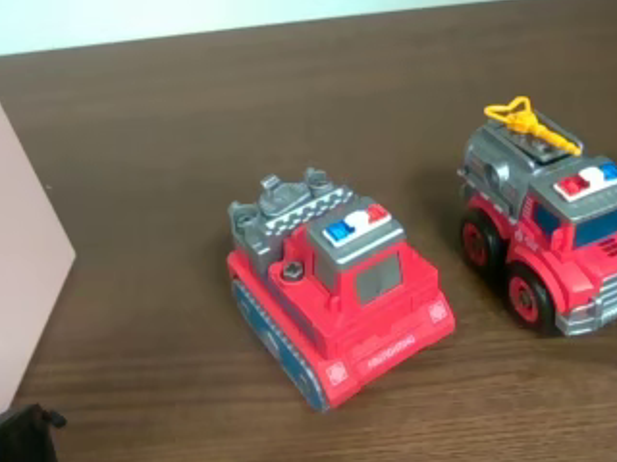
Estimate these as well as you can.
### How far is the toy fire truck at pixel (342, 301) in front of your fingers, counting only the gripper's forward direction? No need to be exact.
Around 13 centimeters to go.

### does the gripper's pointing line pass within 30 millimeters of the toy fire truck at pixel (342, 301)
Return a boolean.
False

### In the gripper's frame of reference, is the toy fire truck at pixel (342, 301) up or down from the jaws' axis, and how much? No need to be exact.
The gripper should go 6 centimeters down.

